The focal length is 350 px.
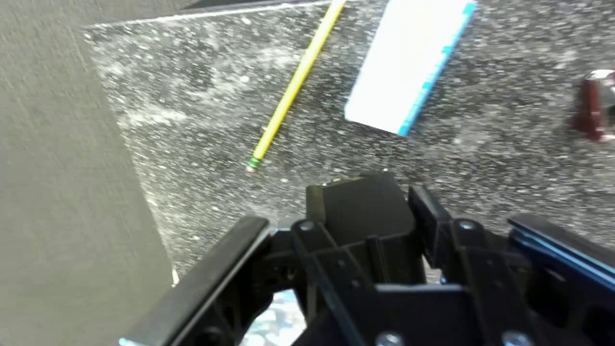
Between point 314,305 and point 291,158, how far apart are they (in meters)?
0.251

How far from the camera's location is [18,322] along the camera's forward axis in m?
1.908

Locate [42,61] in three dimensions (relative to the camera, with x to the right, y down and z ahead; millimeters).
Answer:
(-879, -372, 1169)

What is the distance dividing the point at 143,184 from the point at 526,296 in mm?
362

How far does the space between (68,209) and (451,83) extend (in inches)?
65.46

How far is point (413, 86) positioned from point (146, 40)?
226 mm

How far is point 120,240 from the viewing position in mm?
1576

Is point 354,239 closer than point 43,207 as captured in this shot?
Yes

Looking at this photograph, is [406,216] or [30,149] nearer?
[406,216]

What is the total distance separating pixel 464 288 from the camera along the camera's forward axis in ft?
0.296

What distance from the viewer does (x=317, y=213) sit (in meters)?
0.140

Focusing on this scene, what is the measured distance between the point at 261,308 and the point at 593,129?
326 millimetres

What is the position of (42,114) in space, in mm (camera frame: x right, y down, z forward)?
(-952, -215, 1267)

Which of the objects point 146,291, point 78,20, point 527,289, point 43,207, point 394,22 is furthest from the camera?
point 146,291

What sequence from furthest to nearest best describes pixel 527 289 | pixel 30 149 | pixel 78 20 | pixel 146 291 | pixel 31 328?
pixel 31 328, pixel 146 291, pixel 30 149, pixel 78 20, pixel 527 289

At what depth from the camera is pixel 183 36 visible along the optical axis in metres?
0.294

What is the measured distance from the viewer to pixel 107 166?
1.374m

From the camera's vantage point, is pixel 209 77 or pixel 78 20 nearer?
pixel 209 77

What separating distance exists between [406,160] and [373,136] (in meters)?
0.041

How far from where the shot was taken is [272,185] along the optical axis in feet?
1.198

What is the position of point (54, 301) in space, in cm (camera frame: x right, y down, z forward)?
(-130.6, 65.4, 181.6)

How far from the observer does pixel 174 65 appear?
0.307m

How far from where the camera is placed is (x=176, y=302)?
0.089 metres
